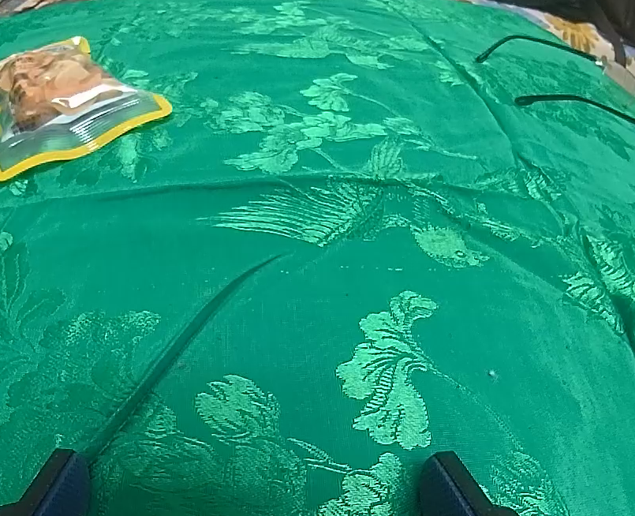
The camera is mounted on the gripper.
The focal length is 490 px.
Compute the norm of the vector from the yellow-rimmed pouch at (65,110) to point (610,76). 458 mm
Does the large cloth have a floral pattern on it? Yes, it does.
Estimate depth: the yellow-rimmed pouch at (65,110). 211 mm
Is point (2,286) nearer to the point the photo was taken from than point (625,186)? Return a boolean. true
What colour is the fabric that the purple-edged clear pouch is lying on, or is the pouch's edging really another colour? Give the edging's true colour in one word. Yellow
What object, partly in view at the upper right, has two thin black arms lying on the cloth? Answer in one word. Glasses
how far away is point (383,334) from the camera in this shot 146 mm
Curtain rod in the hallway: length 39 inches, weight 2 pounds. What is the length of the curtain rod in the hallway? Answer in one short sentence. The curtain rod is 39 inches long.
